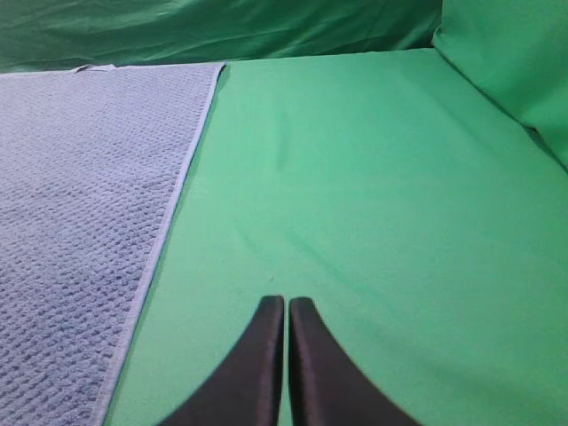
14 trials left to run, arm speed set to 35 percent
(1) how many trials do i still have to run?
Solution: you still have 14 trials to run.
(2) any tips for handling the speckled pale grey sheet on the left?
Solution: take hold of it by an edge and move it slowly so it doesn't bunch up.
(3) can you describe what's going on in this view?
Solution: the camera looks across a plain green surface, with a pale grey speckled sheet along the left side and more green material at the back. the dark tips of the gripper poke in from the bottom, and they don't seem to be holding anything.
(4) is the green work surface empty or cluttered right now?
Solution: empty, nothing sitting on it
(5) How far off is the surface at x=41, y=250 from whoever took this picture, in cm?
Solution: 34.8
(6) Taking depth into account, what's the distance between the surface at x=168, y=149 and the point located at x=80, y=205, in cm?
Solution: 10.7
